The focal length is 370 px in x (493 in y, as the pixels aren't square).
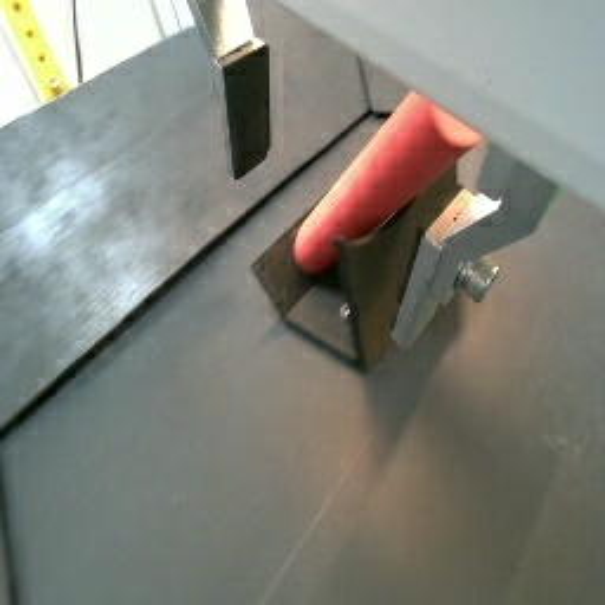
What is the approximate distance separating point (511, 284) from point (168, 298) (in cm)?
29.8

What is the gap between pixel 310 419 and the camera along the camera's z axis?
8.93 inches

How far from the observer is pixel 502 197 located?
0.303 feet

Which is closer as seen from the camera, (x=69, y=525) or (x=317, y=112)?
(x=69, y=525)

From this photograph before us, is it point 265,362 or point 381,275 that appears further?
point 265,362

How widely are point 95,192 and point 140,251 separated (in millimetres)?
67

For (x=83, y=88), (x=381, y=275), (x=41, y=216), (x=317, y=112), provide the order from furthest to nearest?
(x=317, y=112) → (x=83, y=88) → (x=41, y=216) → (x=381, y=275)

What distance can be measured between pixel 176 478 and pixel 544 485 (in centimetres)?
19.8

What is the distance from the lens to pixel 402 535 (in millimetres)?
170

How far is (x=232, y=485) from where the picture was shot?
8.40 inches

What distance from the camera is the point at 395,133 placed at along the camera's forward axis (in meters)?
0.185

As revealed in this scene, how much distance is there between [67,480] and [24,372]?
0.362 ft

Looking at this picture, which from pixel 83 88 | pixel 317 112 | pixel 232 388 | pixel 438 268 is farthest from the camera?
pixel 317 112

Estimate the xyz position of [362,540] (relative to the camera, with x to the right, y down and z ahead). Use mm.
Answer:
(32, 83, 174)

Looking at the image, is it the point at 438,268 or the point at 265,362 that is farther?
the point at 265,362

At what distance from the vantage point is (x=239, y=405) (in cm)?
25.1

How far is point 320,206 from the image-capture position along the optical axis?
0.860 ft

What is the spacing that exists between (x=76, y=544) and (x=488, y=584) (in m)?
0.222

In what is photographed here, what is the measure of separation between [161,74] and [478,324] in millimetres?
404

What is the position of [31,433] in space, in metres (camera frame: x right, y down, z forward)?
(-0.216, 0.079, 0.300)

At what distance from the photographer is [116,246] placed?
368mm

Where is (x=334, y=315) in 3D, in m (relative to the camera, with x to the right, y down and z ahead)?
(0.028, 0.006, 0.268)

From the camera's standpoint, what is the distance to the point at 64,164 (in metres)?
0.376
